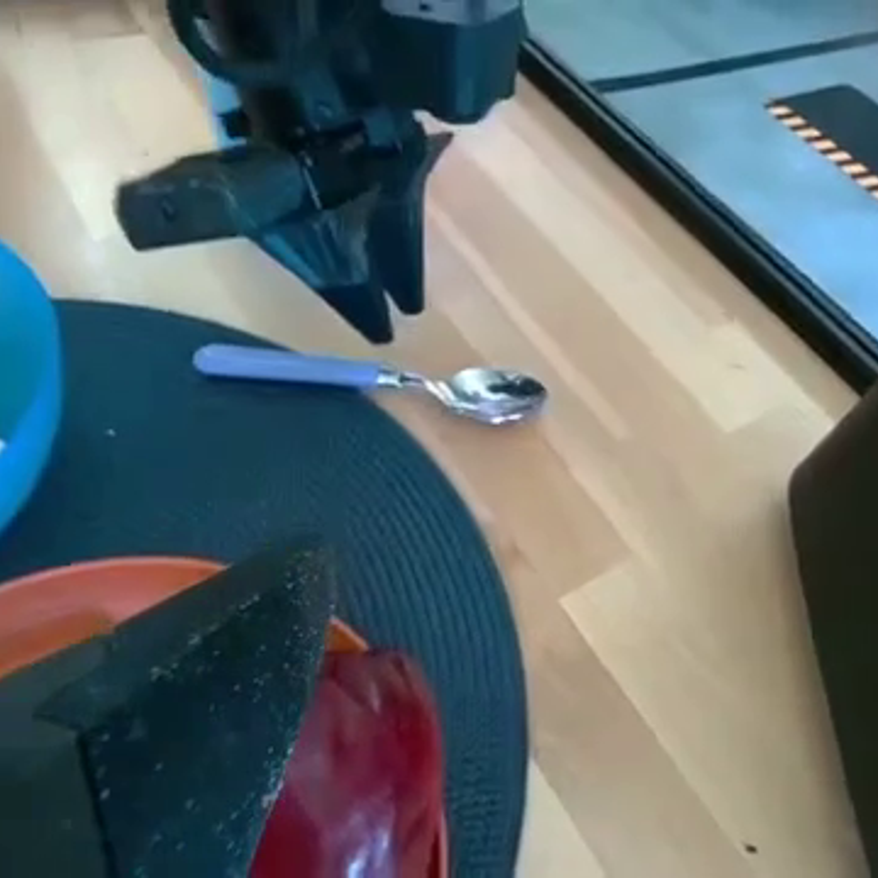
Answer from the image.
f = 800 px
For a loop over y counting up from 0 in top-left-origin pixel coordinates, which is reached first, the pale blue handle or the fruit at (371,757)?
The pale blue handle
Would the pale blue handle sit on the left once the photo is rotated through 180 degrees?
No
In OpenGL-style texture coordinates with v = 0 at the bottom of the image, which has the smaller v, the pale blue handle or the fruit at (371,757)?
The fruit
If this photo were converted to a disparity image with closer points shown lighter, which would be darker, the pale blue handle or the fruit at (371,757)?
The pale blue handle
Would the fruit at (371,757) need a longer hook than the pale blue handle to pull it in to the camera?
No
